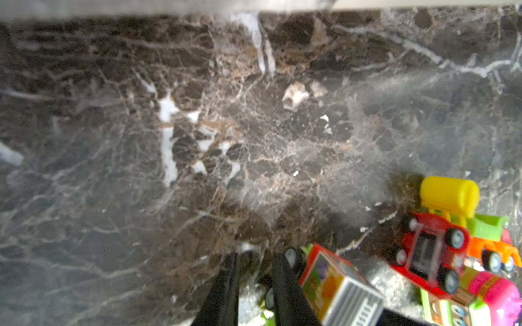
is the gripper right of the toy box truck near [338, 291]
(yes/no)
No.
